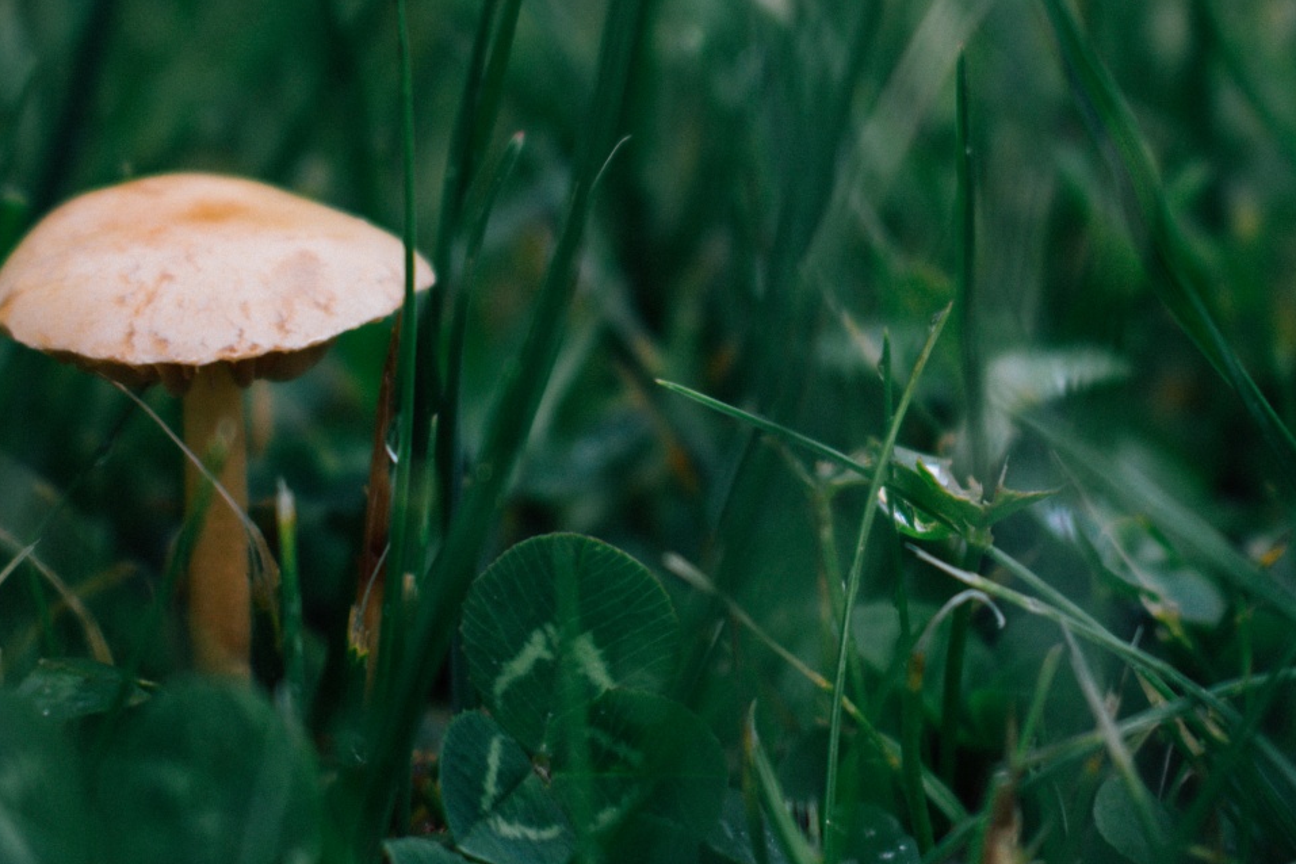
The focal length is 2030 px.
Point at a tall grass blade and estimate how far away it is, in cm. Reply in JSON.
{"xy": [554, 291], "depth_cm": 14.9}
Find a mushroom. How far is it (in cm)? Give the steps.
Position in the image: (198, 325)
Edge pixels: (178, 175), (249, 664)
Size in the image = sqrt((249 - 178)^2 + (664 - 175)^2) = 494 px
True size: about 3.8 cm
Distance = focal length * true size / size in the image = 2030 * 3.8 / 494 = 15.6 cm
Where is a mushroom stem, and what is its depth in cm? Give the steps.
Position in the image: (218, 526)
Edge pixels: (214, 362), (224, 675)
Size in the image = sqrt((224 - 214)^2 + (675 - 362)^2) = 313 px
True size: about 2.6 cm
Distance = focal length * true size / size in the image = 2030 * 2.6 / 313 = 16.9 cm
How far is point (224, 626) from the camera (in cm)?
17.1
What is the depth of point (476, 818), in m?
0.150
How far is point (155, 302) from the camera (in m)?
0.152
